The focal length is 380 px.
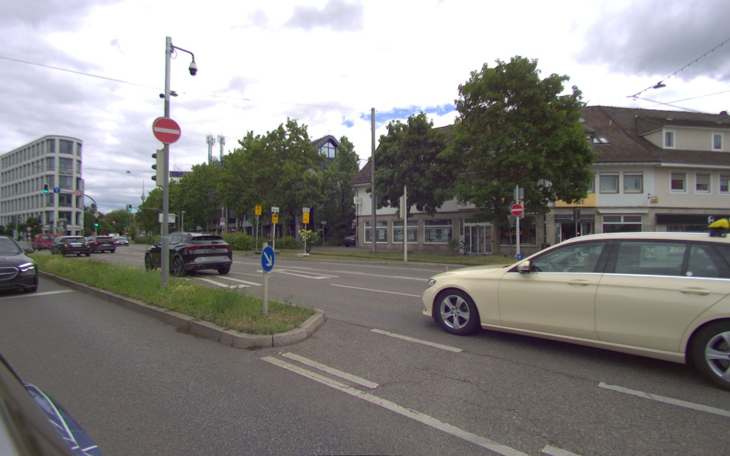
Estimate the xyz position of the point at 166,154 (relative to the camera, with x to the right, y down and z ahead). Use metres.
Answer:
(-4.49, -1.64, 8.85)

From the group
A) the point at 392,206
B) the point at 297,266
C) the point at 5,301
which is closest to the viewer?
the point at 5,301

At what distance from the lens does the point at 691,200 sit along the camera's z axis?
1085 inches

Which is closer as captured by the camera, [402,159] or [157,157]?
[157,157]

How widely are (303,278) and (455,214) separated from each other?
70.7 feet

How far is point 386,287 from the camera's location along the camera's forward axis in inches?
416

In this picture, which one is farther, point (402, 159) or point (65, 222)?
point (65, 222)

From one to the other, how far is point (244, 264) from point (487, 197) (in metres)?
14.2

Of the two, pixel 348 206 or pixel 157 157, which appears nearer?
pixel 157 157

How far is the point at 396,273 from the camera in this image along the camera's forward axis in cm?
1474

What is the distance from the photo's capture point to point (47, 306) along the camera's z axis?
814 centimetres

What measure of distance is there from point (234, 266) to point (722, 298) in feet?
38.0

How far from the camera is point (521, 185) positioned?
2134 cm

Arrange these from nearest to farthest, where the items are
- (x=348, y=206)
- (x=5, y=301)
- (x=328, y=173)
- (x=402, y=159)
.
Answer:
(x=5, y=301) → (x=402, y=159) → (x=328, y=173) → (x=348, y=206)

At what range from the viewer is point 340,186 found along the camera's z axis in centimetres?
4470

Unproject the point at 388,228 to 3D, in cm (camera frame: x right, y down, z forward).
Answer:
(273, 13, 3573)

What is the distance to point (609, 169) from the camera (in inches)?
1075

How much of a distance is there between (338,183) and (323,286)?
35.3 metres

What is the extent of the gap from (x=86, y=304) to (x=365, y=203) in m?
30.2

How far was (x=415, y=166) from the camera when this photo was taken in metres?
24.7

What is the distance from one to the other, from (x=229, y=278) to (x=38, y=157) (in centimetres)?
9035

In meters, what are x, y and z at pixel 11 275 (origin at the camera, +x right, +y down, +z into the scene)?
(-9.23, 1.25, 10.07)

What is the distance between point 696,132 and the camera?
91.6 ft
